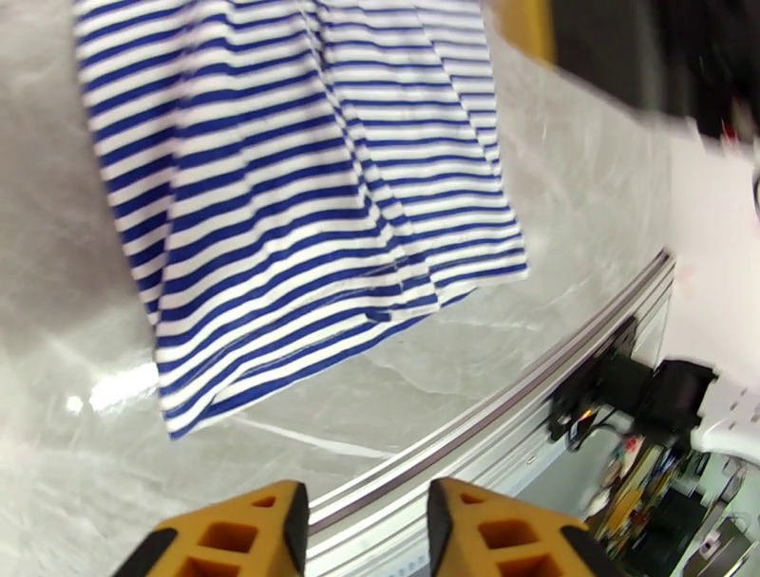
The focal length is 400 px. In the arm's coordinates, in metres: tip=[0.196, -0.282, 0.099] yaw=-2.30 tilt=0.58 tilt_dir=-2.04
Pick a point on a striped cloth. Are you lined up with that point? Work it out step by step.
Striped cloth: pixel (296, 151)
Going straight down, the gripper lands at: (262, 357)
Gap right in the image ~ 0.018 m
Gap up in the image ~ 0.080 m
Image right, in the arm's axes = (cos(yaw), sin(yaw)) = (cos(-2.30), sin(-2.30)) = (-0.666, -0.746)
Image up, in the arm's axes = (-sin(yaw), cos(yaw)) = (0.746, -0.666)
Move = gap right * image right + gap up * image up = 0.018 * (-0.666, -0.746) + 0.080 * (0.746, -0.666) = (0.048, -0.067) m
Target = tip + move = (0.196, -0.282) + (0.048, -0.067) = (0.244, -0.349) m
Distance to move = sqrt(0.048**2 + (-0.067)**2) = 0.082 m
Lined up (within 0.02 m)? 0.082 >= 0.02, so no
